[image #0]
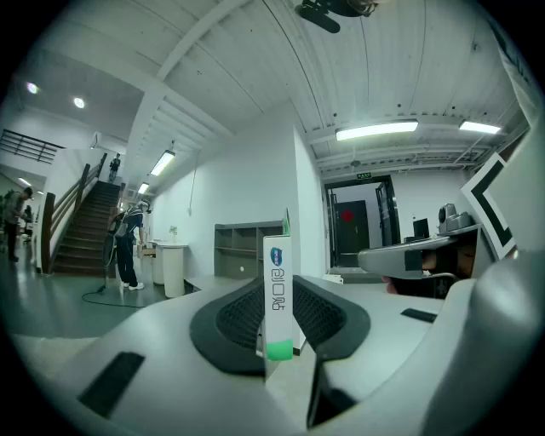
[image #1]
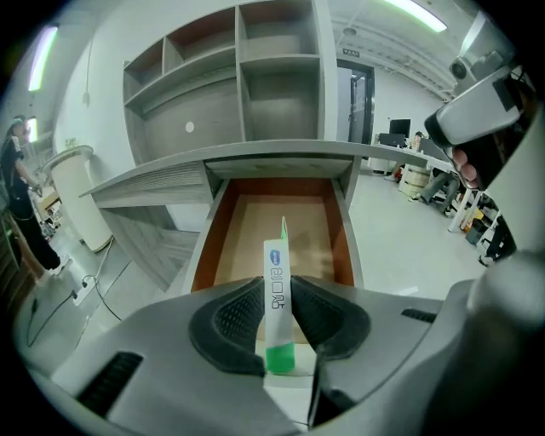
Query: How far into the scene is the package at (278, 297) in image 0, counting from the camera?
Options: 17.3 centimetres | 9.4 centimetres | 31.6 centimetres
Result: 9.4 centimetres
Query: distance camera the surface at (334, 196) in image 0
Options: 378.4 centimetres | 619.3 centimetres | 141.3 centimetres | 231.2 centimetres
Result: 378.4 centimetres
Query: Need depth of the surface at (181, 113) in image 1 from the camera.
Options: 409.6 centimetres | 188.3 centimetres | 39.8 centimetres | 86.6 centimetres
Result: 39.8 centimetres
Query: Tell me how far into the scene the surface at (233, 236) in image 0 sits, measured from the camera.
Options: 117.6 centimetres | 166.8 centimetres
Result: 117.6 centimetres
